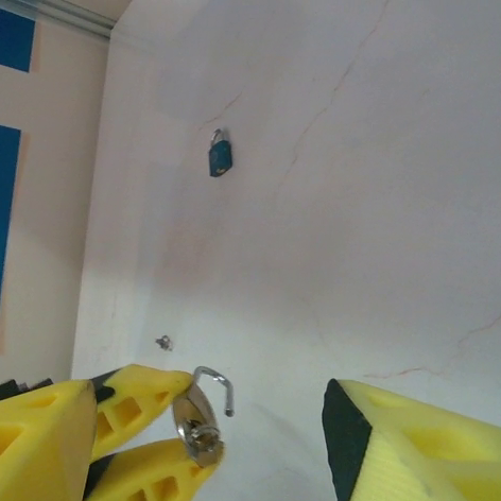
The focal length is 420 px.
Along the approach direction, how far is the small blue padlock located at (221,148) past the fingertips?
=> 0.297 m more.
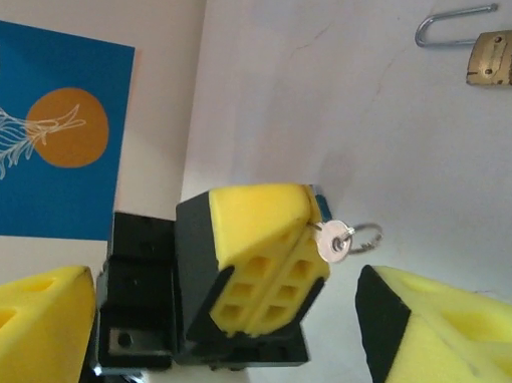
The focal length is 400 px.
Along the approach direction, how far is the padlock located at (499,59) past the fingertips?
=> 0.136 m more.
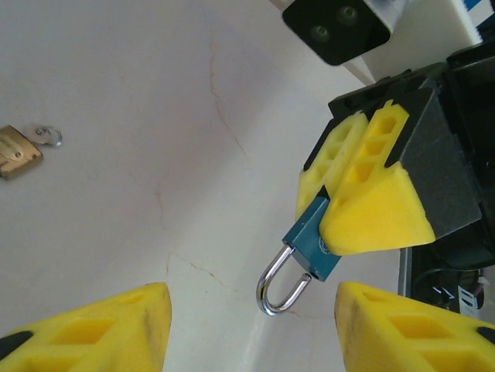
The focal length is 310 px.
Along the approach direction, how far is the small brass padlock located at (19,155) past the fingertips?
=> 0.109 m more.
